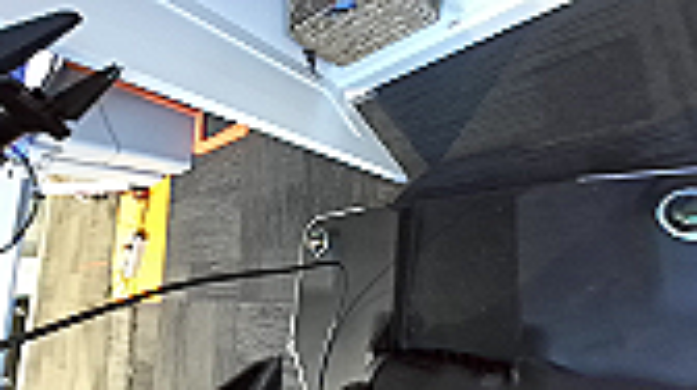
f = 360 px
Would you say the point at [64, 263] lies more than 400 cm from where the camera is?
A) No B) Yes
A)
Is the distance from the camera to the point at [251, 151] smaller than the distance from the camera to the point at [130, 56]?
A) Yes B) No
B)
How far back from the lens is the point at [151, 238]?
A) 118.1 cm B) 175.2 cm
B)
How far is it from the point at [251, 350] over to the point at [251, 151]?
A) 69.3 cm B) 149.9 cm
A)
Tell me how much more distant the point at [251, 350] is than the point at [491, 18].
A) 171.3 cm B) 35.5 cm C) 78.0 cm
B)
